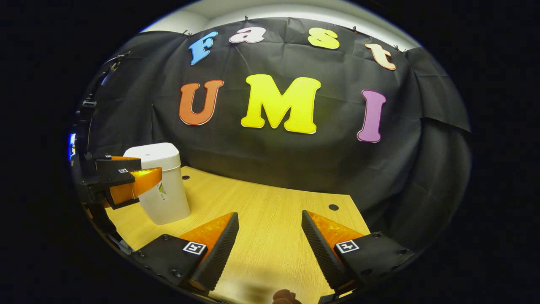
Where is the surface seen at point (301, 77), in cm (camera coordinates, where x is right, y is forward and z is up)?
(15.0, 55.1, 44.4)

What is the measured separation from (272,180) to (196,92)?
718mm

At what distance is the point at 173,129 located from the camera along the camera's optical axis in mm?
687

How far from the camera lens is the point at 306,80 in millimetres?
547

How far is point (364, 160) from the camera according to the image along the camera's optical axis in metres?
0.579

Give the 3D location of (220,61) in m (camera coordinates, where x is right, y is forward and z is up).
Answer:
(-0.288, 0.546, 0.616)

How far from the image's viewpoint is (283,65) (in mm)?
551

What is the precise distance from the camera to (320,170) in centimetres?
64.5

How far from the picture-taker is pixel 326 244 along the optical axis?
75 millimetres

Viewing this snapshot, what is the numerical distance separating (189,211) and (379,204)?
1023 mm

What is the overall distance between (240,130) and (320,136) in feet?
1.273

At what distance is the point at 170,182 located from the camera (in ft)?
1.024

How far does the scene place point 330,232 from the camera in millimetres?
92

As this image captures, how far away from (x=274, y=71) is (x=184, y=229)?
2.861ft

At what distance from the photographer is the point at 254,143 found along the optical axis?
65.6 cm

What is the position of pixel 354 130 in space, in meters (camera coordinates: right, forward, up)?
(0.406, 0.556, 0.142)

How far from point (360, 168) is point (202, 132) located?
2.900 feet

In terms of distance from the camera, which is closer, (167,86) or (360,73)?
(360,73)

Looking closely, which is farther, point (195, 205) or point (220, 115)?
point (220, 115)

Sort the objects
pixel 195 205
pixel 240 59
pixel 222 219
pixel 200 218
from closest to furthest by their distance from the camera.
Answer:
pixel 222 219, pixel 200 218, pixel 195 205, pixel 240 59

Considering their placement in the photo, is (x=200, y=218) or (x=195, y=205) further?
(x=195, y=205)

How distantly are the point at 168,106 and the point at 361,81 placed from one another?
1.188m

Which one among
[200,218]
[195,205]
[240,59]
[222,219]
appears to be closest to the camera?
[222,219]
